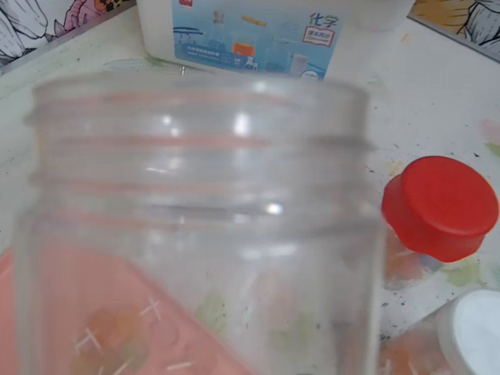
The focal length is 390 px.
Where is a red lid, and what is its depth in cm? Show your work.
Position in the image: (441, 208)
Opposite edges: (410, 249), (467, 166)
Apparent size = √((467 - 410)² + (249 - 166)²) = 101 px
Physical size ≈ 7.3 cm
Depth = focal length × physical size / apparent size = 390 × 7.3 / 101 = 28.2 cm
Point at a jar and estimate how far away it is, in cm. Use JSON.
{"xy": [472, 362], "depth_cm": 20.1}
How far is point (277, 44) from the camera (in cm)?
43.6
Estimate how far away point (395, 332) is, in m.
0.328
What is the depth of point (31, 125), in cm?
44.9
